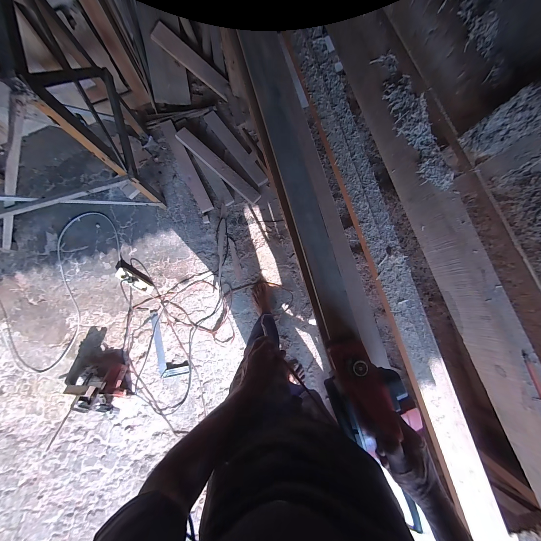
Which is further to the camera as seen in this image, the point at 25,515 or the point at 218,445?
the point at 25,515

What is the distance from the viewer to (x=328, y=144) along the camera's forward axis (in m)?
0.693

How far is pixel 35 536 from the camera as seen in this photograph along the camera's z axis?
1.128 m

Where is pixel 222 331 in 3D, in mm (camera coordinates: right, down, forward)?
(-262, 329, 1236)

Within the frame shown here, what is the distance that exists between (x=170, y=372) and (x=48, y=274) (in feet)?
2.873

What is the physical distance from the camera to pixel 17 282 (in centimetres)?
126.1

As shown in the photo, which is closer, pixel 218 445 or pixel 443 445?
pixel 218 445

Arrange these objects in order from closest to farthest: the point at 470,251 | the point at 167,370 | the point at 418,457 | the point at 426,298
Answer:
the point at 418,457 → the point at 470,251 → the point at 426,298 → the point at 167,370

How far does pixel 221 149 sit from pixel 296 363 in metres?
1.277

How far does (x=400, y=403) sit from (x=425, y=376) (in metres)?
0.241

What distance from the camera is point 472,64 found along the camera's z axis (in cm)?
69.8

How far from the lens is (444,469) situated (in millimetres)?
599

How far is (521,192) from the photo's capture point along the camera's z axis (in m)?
0.680

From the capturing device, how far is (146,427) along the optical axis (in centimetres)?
119.0

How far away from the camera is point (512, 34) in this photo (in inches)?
23.44

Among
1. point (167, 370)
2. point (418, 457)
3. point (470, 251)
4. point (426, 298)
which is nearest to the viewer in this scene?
point (418, 457)

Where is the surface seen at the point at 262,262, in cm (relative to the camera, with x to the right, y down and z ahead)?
(-4.4, -4.5, 127.0)

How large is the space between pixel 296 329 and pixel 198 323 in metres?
0.535

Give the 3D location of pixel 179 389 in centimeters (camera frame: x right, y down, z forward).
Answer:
(-48.7, 63.7, 121.9)

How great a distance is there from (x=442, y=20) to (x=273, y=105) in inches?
27.94

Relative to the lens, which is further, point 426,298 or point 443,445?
point 426,298

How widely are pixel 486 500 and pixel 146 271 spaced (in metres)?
1.549

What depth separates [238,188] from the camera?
1.289m
